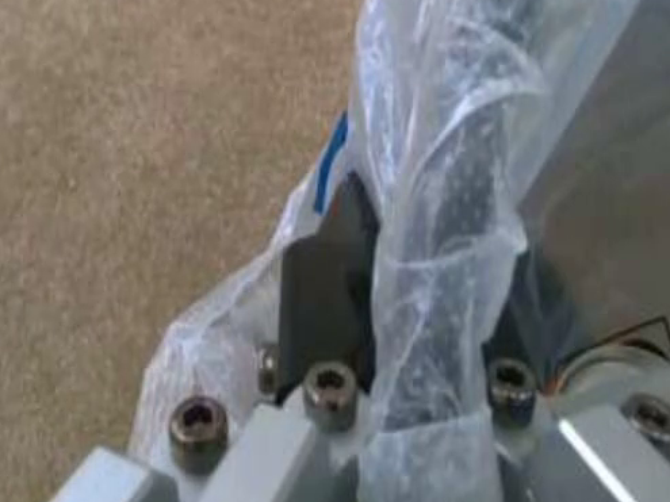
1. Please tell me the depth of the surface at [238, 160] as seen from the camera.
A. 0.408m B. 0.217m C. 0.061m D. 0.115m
A
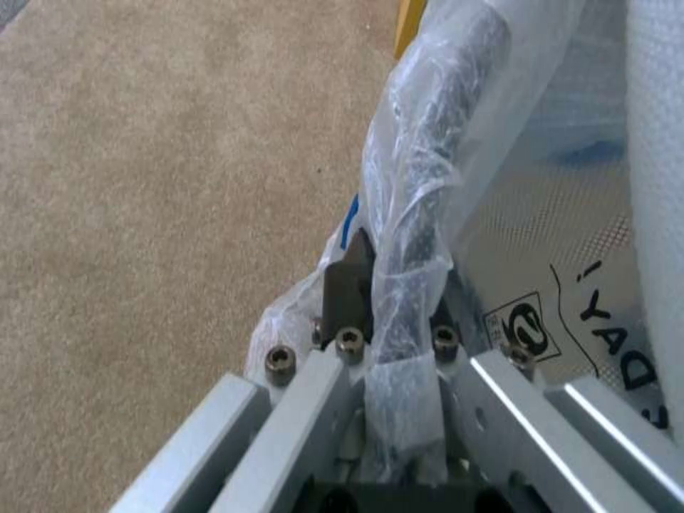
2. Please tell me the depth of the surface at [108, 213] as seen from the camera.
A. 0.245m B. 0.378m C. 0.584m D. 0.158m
B
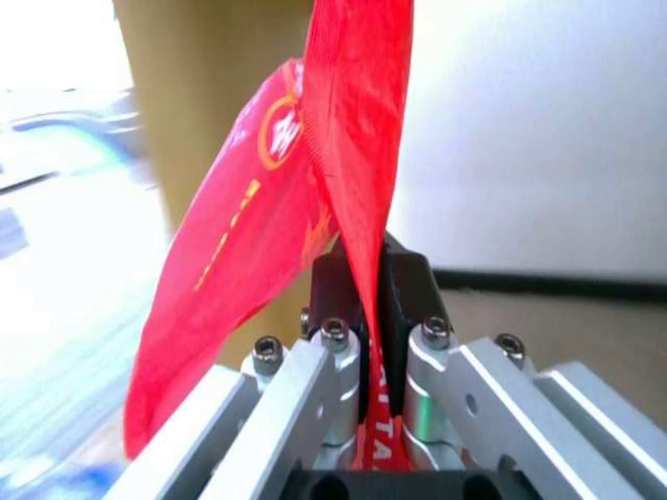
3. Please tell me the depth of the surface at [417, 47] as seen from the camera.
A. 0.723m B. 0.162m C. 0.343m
A
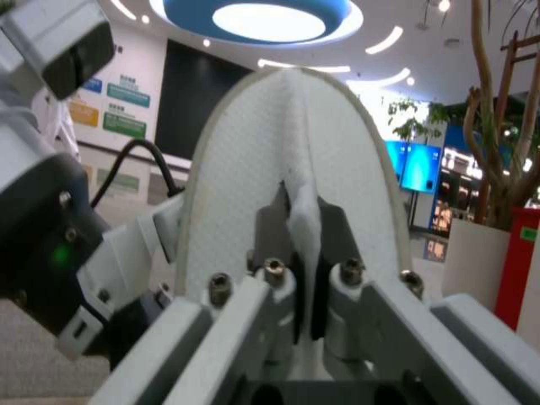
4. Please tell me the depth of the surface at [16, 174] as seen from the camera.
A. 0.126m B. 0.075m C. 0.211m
A
